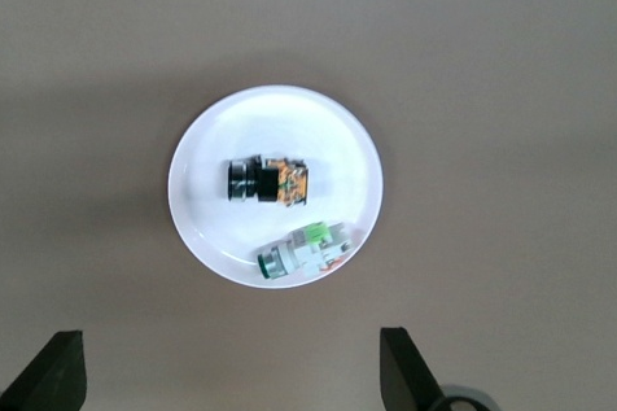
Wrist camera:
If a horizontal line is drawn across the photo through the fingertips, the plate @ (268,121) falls above it.
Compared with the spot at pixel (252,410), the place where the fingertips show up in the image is higher.
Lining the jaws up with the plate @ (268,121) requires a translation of 17 millimetres to the right and 57 millimetres up.
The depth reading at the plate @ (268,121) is 427 millimetres.
